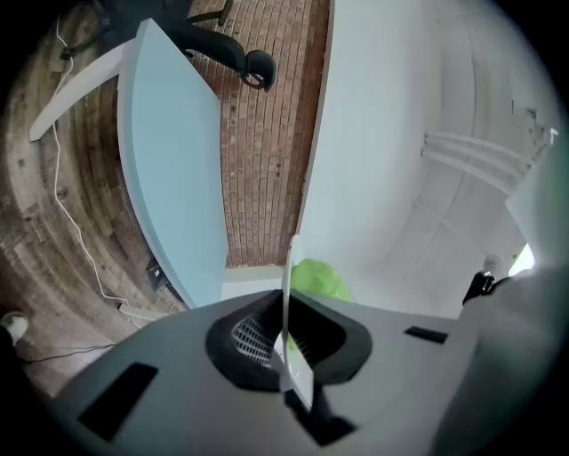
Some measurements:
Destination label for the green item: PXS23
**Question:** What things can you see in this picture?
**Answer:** Brick wall, wooden floor, light blue panel, white cable, bright green object, gripper

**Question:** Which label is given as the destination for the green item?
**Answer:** PXS23

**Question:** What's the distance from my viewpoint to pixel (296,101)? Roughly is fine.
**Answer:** 0.73 metres

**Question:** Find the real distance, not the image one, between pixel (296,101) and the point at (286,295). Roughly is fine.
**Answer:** 1.11 metres

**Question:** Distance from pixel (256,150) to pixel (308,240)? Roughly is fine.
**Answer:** 0.90 metres

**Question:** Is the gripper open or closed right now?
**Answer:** The gripper looks closed, with its thin fingers together.

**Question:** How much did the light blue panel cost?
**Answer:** Can't tell from the photo

